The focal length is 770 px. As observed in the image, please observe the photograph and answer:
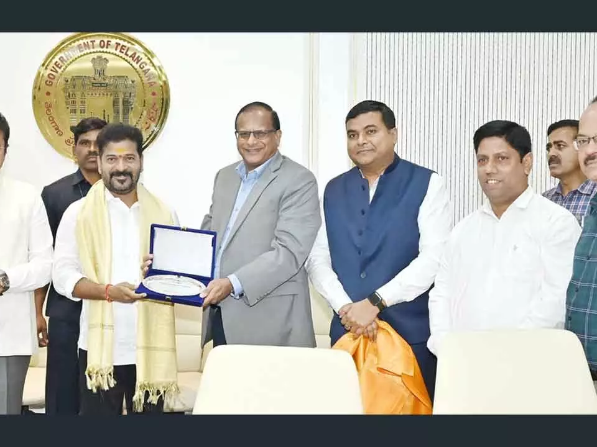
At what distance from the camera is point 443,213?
3.37 metres

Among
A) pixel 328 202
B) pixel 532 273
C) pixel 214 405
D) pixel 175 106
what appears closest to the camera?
pixel 214 405

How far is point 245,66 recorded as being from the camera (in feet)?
16.6

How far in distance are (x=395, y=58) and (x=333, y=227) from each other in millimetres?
2020

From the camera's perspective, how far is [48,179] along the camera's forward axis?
5.01 m

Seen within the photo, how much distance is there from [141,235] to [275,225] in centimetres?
59

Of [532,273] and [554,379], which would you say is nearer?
[554,379]

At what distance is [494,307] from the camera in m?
2.99

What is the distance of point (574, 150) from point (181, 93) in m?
2.50

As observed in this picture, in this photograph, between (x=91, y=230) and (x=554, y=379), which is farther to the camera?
(x=91, y=230)

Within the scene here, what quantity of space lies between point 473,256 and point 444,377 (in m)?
0.95

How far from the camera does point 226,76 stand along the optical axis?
507 centimetres

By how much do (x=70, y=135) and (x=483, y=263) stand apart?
305 centimetres

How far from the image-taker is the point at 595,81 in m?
5.14

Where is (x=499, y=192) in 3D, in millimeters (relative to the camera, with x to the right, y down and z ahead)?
(793, -124, 3047)

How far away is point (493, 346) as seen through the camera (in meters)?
2.29

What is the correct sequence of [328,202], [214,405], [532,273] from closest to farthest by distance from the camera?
1. [214,405]
2. [532,273]
3. [328,202]

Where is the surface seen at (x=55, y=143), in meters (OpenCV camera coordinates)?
(-1.59, -0.53, 4.98)

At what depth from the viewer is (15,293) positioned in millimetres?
3314

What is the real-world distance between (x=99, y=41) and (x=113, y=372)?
256cm

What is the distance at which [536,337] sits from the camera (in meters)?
2.32

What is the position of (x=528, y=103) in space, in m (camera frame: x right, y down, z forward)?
(1.53, -0.80, 5.13)
